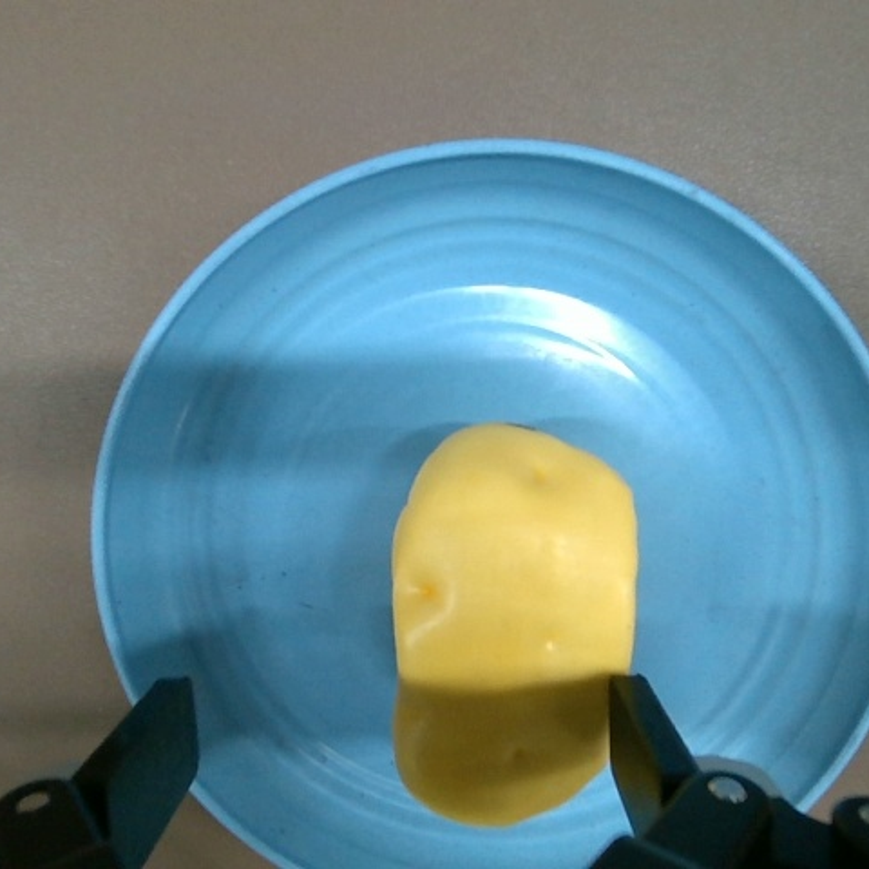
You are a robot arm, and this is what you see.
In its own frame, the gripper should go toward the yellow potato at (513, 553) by 2.4 cm to the right and 3.8 cm up.
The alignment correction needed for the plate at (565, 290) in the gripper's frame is 4.0 cm to the right and 9.4 cm up.
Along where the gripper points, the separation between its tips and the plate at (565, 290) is 1.8 cm.
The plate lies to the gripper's right.
